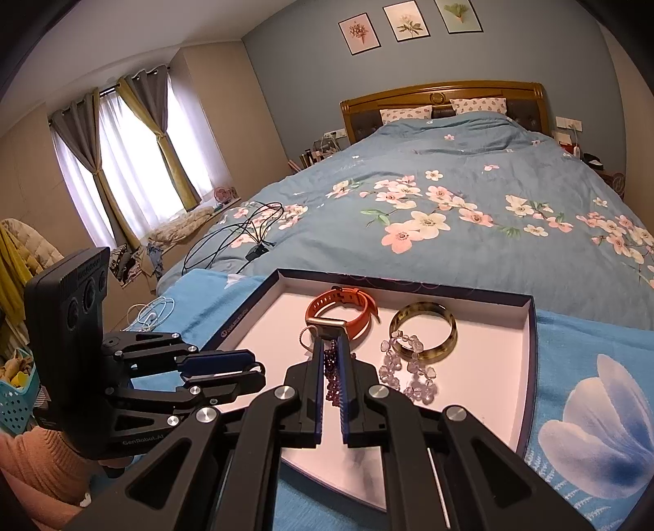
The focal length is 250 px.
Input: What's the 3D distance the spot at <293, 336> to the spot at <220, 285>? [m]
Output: 0.22m
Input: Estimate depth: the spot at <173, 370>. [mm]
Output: 161mm
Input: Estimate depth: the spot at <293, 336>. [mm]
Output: 265mm
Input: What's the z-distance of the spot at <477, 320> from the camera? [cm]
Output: 20cm
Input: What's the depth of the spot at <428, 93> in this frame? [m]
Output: 1.44m
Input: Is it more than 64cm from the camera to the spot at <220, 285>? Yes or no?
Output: no
